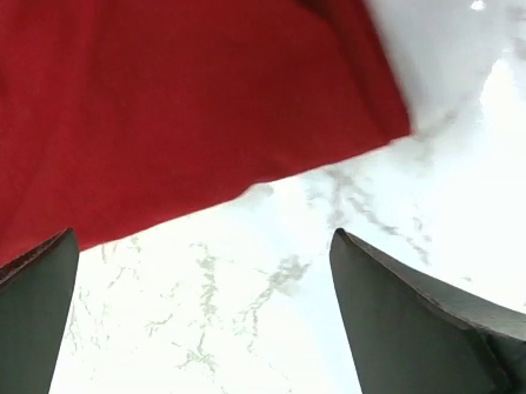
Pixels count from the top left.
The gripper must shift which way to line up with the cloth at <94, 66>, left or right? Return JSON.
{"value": "left"}
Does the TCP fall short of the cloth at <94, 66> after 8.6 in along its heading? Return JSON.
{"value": false}
